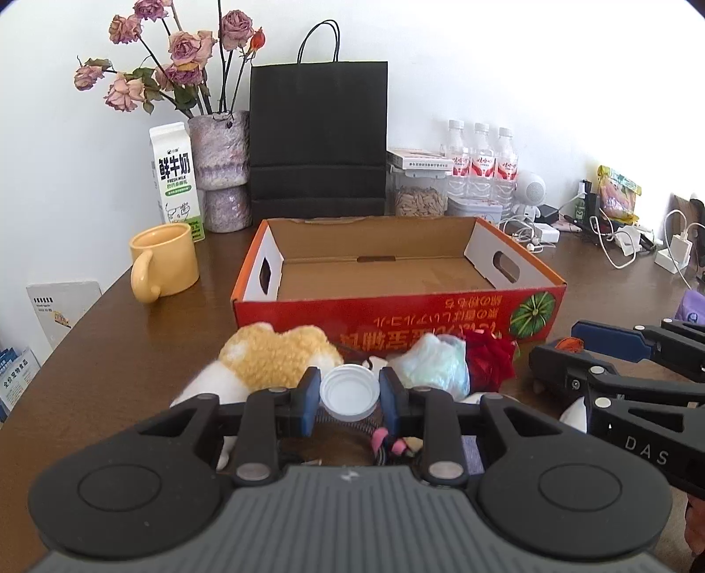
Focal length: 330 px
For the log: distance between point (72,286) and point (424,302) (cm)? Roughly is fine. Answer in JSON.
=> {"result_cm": 105}
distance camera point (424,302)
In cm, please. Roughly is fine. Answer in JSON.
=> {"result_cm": 27}
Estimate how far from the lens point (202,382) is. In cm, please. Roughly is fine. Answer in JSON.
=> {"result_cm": 21}
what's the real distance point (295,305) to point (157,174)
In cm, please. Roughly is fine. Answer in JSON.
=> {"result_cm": 43}
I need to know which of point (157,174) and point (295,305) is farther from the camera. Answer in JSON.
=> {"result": "point (157,174)"}
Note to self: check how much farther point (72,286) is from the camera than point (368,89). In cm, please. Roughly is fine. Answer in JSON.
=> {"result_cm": 26}
